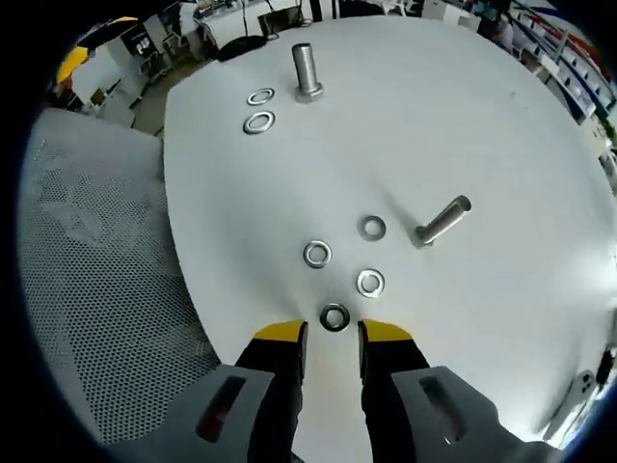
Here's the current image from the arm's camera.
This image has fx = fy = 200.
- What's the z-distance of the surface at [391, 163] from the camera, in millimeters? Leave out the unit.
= 154
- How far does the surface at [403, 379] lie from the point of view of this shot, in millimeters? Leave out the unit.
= 51
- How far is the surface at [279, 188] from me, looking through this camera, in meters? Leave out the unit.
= 0.156
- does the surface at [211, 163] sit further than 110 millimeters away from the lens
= yes
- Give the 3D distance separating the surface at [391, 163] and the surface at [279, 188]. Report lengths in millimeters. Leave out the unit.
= 93
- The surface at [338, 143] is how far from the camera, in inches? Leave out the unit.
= 6.5
